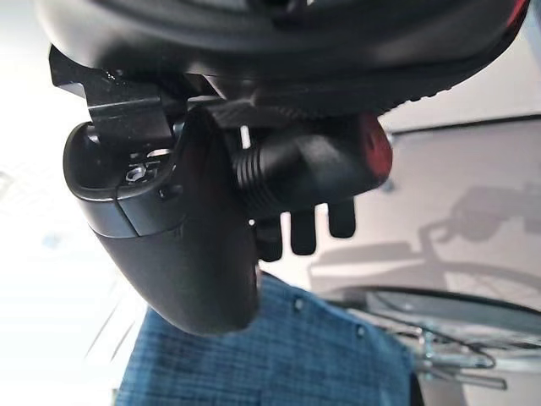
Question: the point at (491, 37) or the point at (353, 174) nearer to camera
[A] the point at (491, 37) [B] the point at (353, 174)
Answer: A

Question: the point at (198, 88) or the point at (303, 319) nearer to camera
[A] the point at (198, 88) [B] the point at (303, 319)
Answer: A

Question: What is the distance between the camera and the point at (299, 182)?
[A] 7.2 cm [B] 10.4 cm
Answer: A

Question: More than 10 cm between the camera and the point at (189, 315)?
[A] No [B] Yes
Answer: A

